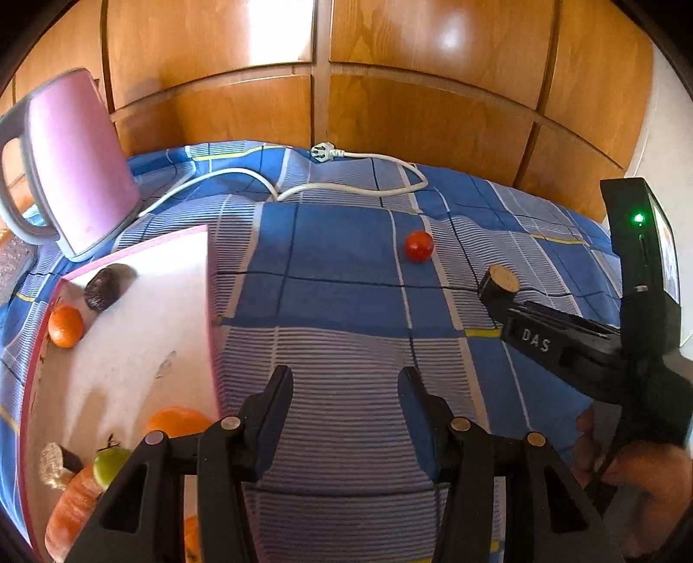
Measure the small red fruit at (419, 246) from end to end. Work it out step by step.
True size ~ 2.9 cm
Opposite edges: (419, 230), (419, 262)
Apparent size = 262 - 230 = 32 px
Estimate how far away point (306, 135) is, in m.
0.353
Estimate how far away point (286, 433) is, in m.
0.131
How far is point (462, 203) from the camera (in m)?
0.314
